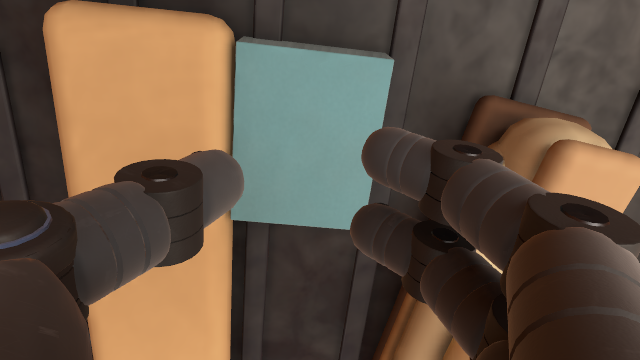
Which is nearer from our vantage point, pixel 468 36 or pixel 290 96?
pixel 290 96

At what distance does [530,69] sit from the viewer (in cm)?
32.6

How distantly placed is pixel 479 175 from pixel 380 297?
0.33 metres

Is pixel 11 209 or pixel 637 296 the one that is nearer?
pixel 637 296

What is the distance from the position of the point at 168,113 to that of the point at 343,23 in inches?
5.69

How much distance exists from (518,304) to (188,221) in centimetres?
8.7

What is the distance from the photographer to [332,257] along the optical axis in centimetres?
40.1

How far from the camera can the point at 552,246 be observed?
8.0 cm

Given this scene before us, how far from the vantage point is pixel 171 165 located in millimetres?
128

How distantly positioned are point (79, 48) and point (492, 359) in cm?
29.8

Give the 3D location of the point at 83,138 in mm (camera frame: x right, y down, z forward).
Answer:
(-171, -30, 302)

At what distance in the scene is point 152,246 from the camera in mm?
108

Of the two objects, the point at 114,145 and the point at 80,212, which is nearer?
the point at 80,212

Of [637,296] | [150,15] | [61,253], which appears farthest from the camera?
[150,15]

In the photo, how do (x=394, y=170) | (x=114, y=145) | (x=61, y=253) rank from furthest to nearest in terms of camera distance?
(x=114, y=145)
(x=394, y=170)
(x=61, y=253)

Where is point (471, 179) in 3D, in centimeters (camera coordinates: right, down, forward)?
(4.1, 0.0, 11.3)

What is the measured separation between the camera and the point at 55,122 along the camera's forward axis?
0.34 metres

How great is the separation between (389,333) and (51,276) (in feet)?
1.28

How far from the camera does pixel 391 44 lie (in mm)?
317

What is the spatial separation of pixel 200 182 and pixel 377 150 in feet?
0.19

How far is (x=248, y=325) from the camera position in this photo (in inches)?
16.72

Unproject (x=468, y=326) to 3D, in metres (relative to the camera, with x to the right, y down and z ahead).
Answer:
(0.040, 0.039, 0.112)

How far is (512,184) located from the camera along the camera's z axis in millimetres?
105
